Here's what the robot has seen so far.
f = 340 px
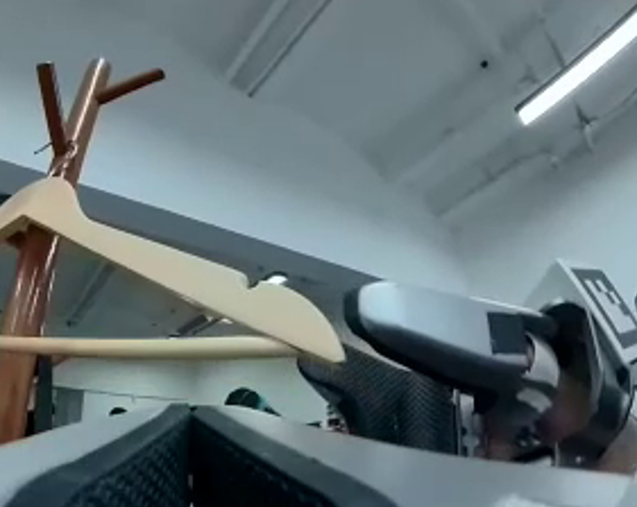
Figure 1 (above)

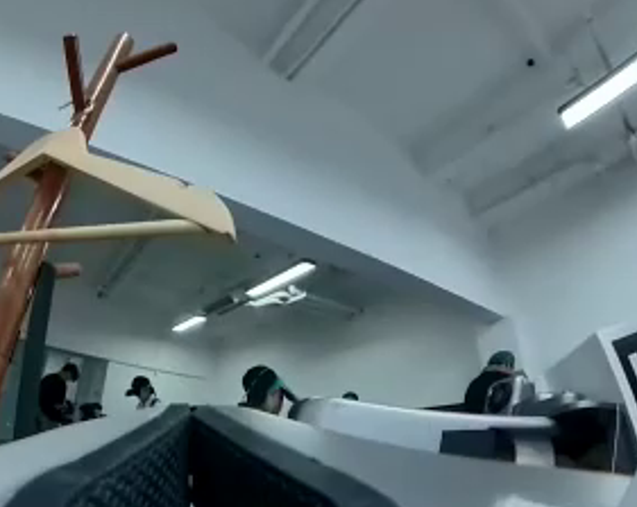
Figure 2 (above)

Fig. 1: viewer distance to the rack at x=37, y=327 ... 0.6 ft
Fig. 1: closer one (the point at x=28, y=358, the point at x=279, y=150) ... The point at x=28, y=358
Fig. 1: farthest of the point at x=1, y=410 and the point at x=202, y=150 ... The point at x=202, y=150
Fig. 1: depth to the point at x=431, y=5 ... 6.9 ft
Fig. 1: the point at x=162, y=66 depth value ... 5.6 ft
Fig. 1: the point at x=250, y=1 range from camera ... 6.1 ft
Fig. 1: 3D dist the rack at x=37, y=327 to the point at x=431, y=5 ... 9.0 ft
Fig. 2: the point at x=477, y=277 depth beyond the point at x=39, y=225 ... 9.3 ft
